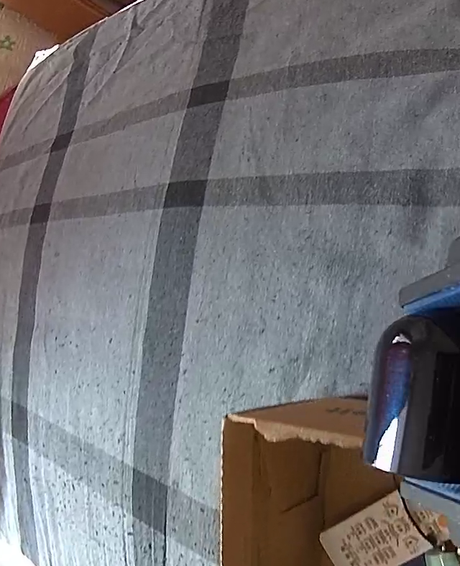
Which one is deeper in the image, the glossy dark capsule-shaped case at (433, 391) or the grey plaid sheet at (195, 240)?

The farther one is the grey plaid sheet.

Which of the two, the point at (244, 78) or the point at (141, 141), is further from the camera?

The point at (141, 141), it's more distant.

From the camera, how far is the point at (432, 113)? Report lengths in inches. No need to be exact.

Close to 11in.

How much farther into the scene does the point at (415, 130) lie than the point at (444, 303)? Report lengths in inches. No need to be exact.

By about 8in.

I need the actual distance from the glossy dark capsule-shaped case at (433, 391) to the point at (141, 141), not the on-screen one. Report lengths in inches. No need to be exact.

Best guess: 19in.

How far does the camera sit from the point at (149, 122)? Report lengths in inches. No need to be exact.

Looks like 19in.

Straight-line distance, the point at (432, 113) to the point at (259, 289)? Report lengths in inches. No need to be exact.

roughly 8in

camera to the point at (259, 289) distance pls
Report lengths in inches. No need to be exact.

Depth: 14in.

